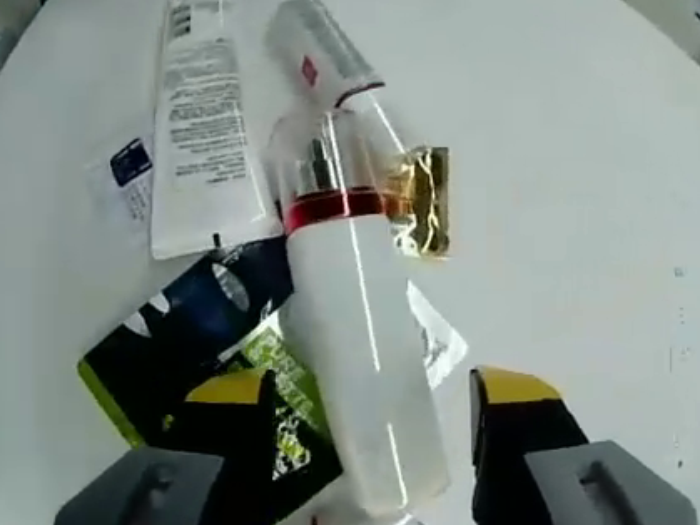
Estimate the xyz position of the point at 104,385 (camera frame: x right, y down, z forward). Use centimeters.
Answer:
(-11.6, 6.2, 13.2)

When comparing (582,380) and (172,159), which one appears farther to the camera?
(582,380)

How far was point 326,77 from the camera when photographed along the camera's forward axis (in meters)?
0.163

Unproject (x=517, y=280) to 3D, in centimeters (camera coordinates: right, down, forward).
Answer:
(9.5, 1.2, 18.8)

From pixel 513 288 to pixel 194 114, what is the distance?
192 millimetres

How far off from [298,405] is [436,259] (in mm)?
99

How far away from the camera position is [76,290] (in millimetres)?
140

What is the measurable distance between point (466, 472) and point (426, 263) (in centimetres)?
11.9

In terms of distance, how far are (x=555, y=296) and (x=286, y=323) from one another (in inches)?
6.22

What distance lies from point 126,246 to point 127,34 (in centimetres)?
15.1

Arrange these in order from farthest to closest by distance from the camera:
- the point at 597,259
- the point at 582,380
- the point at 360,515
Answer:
the point at 597,259, the point at 582,380, the point at 360,515

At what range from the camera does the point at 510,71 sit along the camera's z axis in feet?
0.736

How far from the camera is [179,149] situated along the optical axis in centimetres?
14.4

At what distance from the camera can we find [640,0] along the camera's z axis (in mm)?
1276

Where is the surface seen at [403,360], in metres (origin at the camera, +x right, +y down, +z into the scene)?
(0.020, 0.038, 0.132)

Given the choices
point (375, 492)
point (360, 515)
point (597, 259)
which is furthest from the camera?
point (597, 259)

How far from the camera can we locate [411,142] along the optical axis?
191 mm

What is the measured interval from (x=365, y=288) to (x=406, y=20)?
20.6cm

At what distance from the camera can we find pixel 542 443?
0.218 ft

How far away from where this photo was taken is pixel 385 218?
0.139m

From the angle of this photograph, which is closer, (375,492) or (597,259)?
(375,492)

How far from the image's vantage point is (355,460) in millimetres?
126

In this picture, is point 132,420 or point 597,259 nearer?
point 132,420
